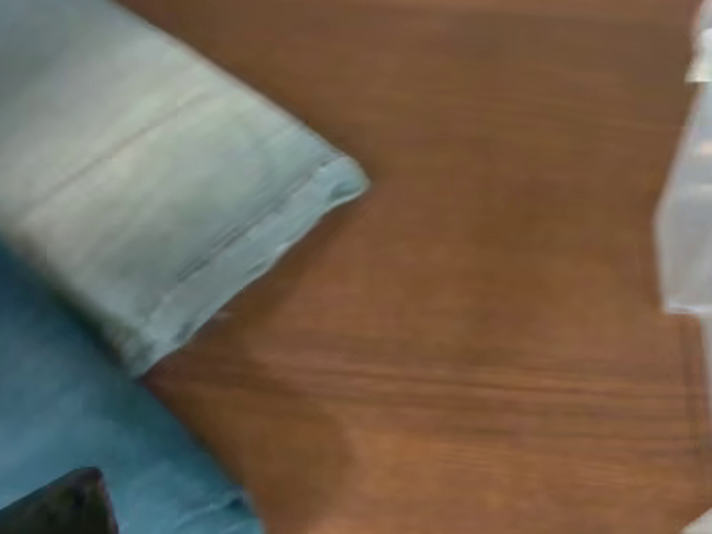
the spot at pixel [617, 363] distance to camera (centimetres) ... 31
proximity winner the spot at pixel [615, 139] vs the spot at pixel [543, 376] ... spot at pixel [543, 376]
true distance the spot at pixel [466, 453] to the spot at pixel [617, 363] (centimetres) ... 9
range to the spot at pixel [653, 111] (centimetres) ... 38
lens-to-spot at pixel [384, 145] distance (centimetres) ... 39
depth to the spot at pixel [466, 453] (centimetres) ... 31
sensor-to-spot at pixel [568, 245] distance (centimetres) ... 35
